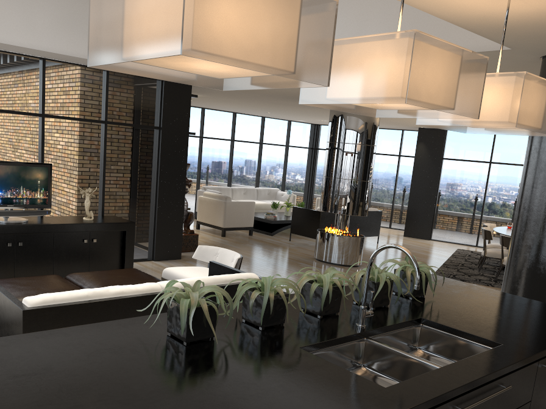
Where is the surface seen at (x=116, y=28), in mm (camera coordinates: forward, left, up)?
(1589, 453, 506)

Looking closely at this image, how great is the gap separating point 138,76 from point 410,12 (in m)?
4.32

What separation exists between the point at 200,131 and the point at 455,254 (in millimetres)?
6627

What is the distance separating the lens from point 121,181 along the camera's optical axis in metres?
7.84

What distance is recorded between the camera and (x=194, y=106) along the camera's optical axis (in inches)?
517

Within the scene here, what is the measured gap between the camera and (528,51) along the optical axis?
13.8ft

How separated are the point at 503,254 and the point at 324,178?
3.27 metres

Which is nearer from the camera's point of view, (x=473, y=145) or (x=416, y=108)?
(x=416, y=108)

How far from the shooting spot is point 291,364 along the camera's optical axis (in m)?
1.94

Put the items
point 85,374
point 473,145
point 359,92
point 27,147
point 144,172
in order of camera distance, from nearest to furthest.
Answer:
point 85,374, point 359,92, point 27,147, point 144,172, point 473,145

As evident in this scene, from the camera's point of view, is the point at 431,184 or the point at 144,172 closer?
the point at 144,172

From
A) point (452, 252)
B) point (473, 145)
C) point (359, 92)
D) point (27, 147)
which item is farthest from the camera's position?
point (473, 145)

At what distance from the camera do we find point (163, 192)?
27.0 ft

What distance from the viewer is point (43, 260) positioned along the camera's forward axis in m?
6.50

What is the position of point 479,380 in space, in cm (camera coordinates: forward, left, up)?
(198, -77, -66)

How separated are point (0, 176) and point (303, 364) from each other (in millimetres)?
5514

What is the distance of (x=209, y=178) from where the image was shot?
13.8m

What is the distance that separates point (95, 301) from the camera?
3.52 meters

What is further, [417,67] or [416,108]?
[416,108]

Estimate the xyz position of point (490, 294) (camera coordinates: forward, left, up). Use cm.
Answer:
(339, -137, -57)

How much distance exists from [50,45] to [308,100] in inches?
198

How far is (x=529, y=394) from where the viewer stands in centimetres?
235

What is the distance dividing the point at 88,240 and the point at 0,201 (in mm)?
1128
